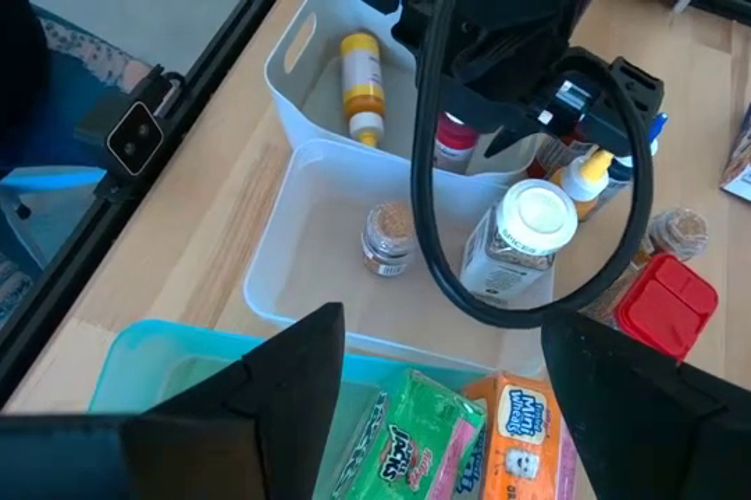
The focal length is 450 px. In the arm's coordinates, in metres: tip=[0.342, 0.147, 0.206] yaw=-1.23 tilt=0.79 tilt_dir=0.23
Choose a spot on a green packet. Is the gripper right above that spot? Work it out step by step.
Green packet: pixel (408, 431)
Spot straight below the gripper: (403, 380)
Gap right in the picture ~ 0.002 m
Gap up in the picture ~ -0.021 m
Picture right, in the arm's axes = (cos(yaw), sin(yaw)) = (cos(-1.23), sin(-1.23)) = (0.334, -0.942)
Picture up, in the arm's axes = (-sin(yaw), cos(yaw)) = (0.942, 0.334)
Move = gap right * picture right + gap up * picture up = 0.002 * (0.334, -0.942) + (-0.021) * (0.942, 0.334) = (-0.019, -0.009) m
Target = tip + move = (0.342, 0.147) + (-0.019, -0.009) = (0.323, 0.138) m
Distance to move = sqrt((-0.019)**2 + (-0.009)**2) = 0.021 m
Lined up (within 0.02 m)? 0.021 >= 0.02, so no
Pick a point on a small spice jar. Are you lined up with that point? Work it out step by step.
Small spice jar: pixel (387, 236)
Spot straight below the gripper: (403, 380)
Gap right in the picture ~ -0.004 m
Gap up in the picture ~ 0.098 m
Picture right, in the arm's axes = (cos(yaw), sin(yaw)) = (cos(-1.23), sin(-1.23)) = (0.334, -0.942)
Picture up, in the arm's axes = (-sin(yaw), cos(yaw)) = (0.942, 0.334)
Move = gap right * picture right + gap up * picture up = -0.004 * (0.334, -0.942) + 0.098 * (0.942, 0.334) = (0.091, 0.037) m
Target = tip + move = (0.342, 0.147) + (0.091, 0.037) = (0.433, 0.184) m
Distance to move = sqrt(0.091**2 + 0.037**2) = 0.098 m
Lined up (within 0.02 m)? 0.098 >= 0.02, so no
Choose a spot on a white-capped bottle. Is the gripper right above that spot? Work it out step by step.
White-capped bottle: pixel (519, 242)
Spot straight below the gripper: (403, 380)
Gap right in the picture ~ 0.067 m
Gap up in the picture ~ 0.078 m
Picture right, in the arm's axes = (cos(yaw), sin(yaw)) = (cos(-1.23), sin(-1.23)) = (0.334, -0.942)
Picture up, in the arm's axes = (-sin(yaw), cos(yaw)) = (0.942, 0.334)
Move = gap right * picture right + gap up * picture up = 0.067 * (0.334, -0.942) + 0.078 * (0.942, 0.334) = (0.096, -0.037) m
Target = tip + move = (0.342, 0.147) + (0.096, -0.037) = (0.438, 0.110) m
Distance to move = sqrt(0.096**2 + (-0.037)**2) = 0.103 m
Lined up (within 0.02 m)? 0.103 >= 0.02, so no
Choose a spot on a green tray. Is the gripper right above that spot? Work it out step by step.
Green tray: pixel (159, 375)
Spot straight below the gripper: (403, 380)
Gap right in the picture ~ -0.146 m
Gap up in the picture ~ 0.015 m
Picture right, in the arm's axes = (cos(yaw), sin(yaw)) = (cos(-1.23), sin(-1.23)) = (0.334, -0.942)
Picture up, in the arm's axes = (-sin(yaw), cos(yaw)) = (0.942, 0.334)
Move = gap right * picture right + gap up * picture up = -0.146 * (0.334, -0.942) + 0.015 * (0.942, 0.334) = (-0.035, 0.143) m
Target = tip + move = (0.342, 0.147) + (-0.035, 0.143) = (0.307, 0.290) m
Distance to move = sqrt((-0.035)**2 + 0.143**2) = 0.147 m
Lined up (within 0.02 m)? 0.147 >= 0.02, so no
